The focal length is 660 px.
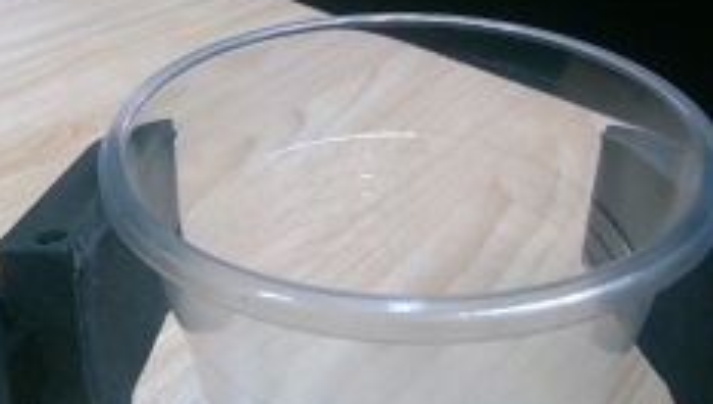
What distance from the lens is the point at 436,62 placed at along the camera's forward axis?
3.95 inches

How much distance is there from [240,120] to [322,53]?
1.6cm

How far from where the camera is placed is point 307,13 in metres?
0.41

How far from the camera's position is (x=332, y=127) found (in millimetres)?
102

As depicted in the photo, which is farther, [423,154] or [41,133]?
[41,133]

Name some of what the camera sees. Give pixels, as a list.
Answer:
- cup (411, 289)

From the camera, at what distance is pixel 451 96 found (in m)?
0.10

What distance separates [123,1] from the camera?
405mm

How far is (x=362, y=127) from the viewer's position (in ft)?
0.34

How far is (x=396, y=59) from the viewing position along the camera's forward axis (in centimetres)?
9.9

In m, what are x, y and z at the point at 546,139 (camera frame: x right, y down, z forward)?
(0.027, -0.009, 0.097)

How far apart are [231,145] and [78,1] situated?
14.32 inches

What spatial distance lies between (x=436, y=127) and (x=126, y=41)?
305 millimetres

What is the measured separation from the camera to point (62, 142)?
27.8 centimetres

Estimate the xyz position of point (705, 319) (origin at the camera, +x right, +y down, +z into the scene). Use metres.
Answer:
(0.037, 0.012, 0.073)

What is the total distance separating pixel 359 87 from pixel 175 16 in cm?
32.6
